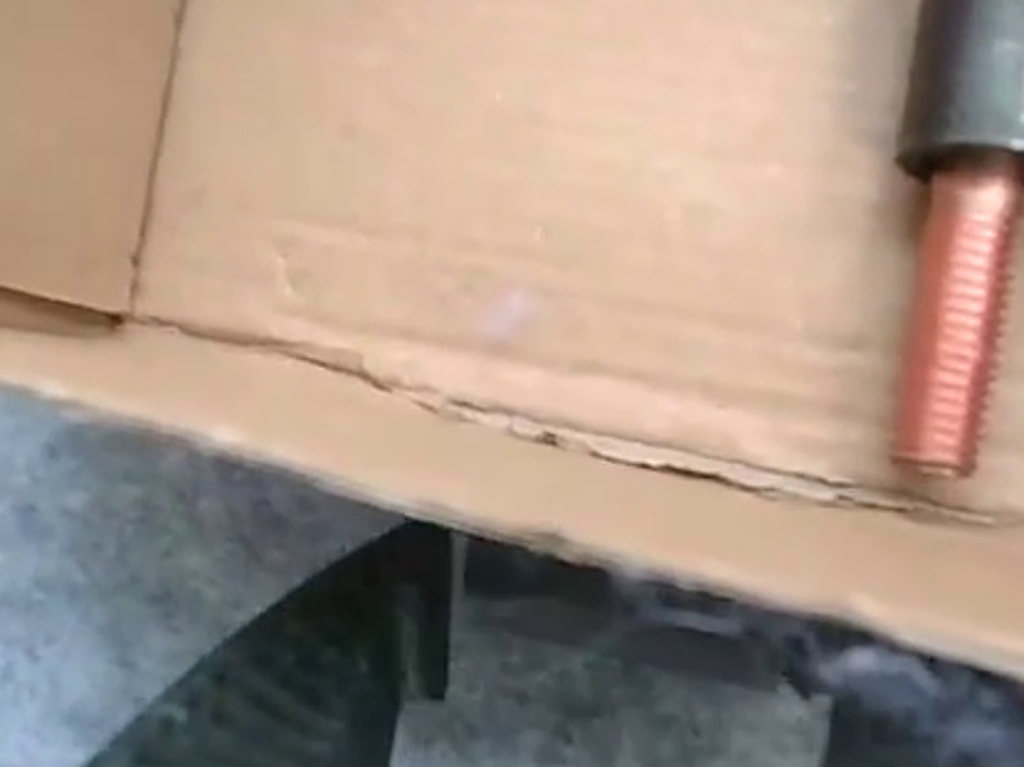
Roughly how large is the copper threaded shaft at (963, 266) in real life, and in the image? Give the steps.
Physical span ≈ 3.6 cm
Endpoints: (928, 472), (984, 151)
Span in the image = √((984 − 928)² + (472 − 151)²) = 326 px
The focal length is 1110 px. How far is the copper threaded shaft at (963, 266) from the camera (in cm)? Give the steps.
Distance = focal length × physical span / span in the image = 1110 × 3.6 / 326 = 12.3 cm
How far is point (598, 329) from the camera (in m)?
0.142
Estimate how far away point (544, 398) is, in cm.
14.2
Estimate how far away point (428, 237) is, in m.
0.148
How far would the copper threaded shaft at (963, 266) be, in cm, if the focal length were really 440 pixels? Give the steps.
Distance = focal length × physical span / span in the image = 440 × 3.6 / 326 = 4.9 cm
